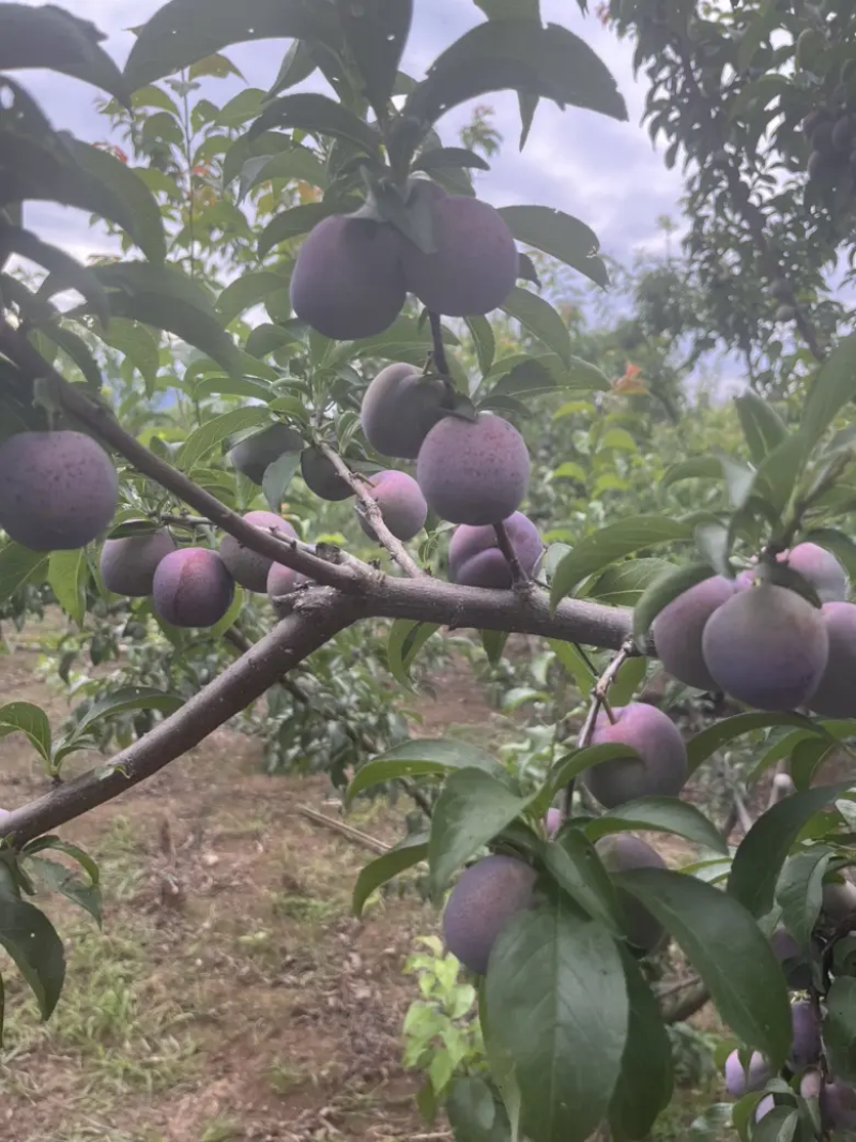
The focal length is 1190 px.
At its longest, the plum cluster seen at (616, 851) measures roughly 12 centimetres.
